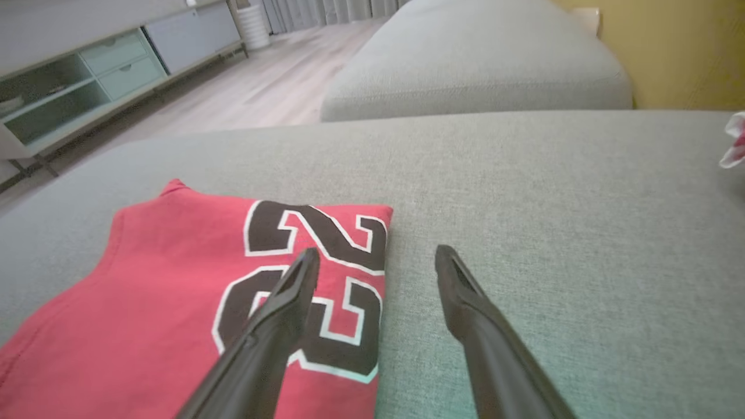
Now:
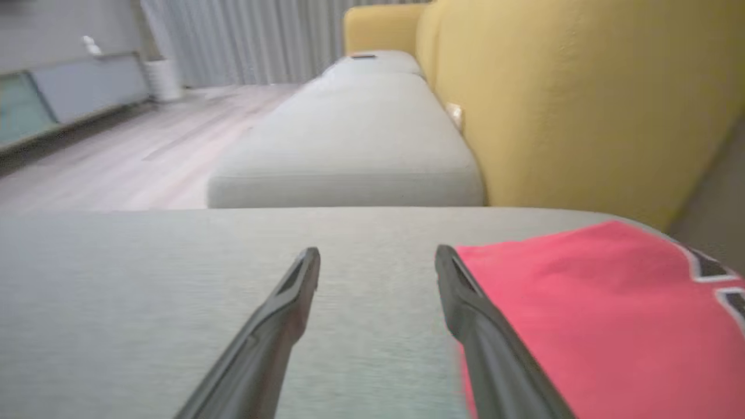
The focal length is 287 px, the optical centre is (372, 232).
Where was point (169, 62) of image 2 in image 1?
[256, 8]
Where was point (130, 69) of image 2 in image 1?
[224, 17]
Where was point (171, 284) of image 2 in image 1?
[333, 169]
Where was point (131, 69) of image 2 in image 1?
[226, 17]
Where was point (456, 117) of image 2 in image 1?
[592, 20]
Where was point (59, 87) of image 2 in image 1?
[168, 39]
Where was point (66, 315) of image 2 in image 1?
[246, 193]
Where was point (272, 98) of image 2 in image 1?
[355, 35]
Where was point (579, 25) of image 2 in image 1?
out of view
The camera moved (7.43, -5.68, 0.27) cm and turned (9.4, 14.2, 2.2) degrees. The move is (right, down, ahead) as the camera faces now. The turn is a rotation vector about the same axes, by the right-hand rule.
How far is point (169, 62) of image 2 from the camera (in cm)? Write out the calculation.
Same point in image 1: (256, 8)
Lens distortion: small
Without the rotation = (256, 8) rotated by (-9.4, -14.2, -2.2) degrees = (173, 57)
Shift in y = 57 - 62 = -5 px, too small to triangulate
Depth: about 268.1 cm
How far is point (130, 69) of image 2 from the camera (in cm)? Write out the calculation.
Same point in image 1: (224, 17)
Lens distortion: too large to triangulate
Depth: about 226.2 cm
